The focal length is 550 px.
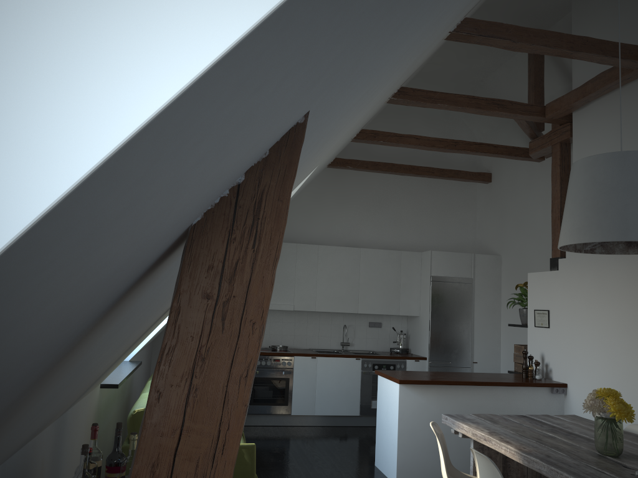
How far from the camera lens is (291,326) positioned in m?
7.84

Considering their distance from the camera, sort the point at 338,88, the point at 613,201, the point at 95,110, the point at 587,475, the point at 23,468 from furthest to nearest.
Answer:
the point at 613,201, the point at 587,475, the point at 23,468, the point at 338,88, the point at 95,110

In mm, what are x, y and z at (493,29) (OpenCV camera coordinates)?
(1247, -1501, 3955)

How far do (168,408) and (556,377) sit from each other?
17.6 feet

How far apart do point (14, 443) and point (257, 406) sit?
18.1 feet

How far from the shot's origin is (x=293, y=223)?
315 inches

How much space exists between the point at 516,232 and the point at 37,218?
7.70 meters

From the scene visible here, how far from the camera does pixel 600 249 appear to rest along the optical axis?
354cm

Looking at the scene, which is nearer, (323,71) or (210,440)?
(323,71)

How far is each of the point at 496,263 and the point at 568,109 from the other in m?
3.01

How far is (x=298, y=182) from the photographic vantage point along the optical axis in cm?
348

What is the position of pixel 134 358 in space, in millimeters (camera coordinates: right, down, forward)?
(-1821, 1176, 5447)

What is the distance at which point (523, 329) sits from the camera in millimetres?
7153

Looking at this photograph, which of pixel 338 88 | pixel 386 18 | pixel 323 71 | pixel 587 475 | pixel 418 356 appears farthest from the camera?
pixel 418 356

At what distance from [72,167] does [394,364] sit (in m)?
7.29

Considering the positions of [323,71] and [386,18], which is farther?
[386,18]

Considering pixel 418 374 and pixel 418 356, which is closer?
pixel 418 374

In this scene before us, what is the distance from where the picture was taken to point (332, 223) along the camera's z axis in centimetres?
813

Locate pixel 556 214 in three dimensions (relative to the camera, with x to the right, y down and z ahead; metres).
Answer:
(2.42, -0.25, 5.65)

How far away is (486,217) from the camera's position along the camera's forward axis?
832 centimetres

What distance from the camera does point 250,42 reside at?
366 mm

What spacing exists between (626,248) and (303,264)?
4567 millimetres

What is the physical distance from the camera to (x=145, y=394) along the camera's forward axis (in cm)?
412
